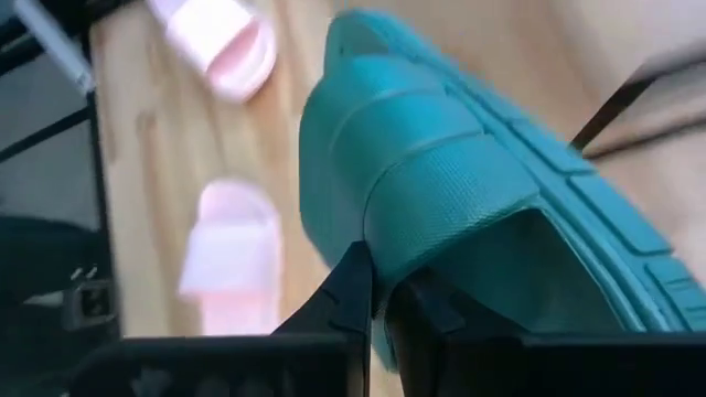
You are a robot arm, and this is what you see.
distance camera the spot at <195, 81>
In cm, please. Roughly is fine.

~48 centimetres

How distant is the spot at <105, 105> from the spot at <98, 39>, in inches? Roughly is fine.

~5 inches

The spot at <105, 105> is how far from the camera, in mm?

~522 millimetres

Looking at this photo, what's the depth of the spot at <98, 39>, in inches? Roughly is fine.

~22 inches

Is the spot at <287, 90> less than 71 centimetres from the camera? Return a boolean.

true

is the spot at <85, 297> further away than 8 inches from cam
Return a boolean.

true

